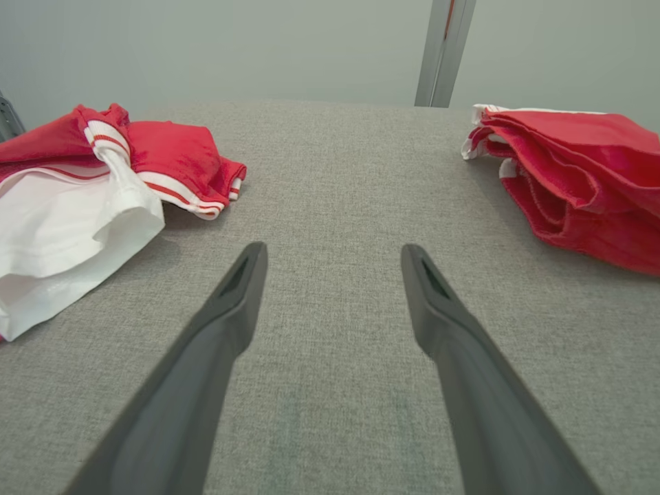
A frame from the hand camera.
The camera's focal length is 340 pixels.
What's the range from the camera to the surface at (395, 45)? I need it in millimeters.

624 millimeters.

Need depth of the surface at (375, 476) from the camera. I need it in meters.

0.135 meters.

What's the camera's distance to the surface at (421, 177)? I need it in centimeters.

26.6 centimeters.

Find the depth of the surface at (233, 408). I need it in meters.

0.148 meters.

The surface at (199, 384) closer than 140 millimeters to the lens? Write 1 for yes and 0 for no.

1

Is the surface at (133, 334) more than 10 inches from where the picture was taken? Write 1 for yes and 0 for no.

0

